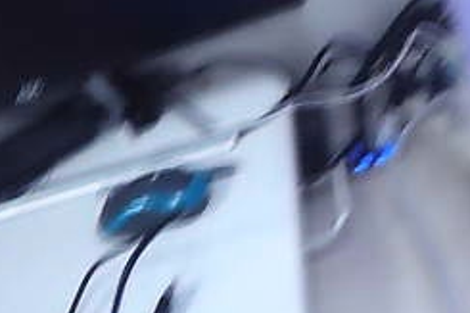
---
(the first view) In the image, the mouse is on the left.
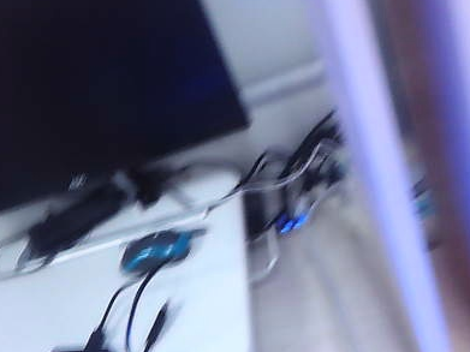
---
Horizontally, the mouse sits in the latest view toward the left.
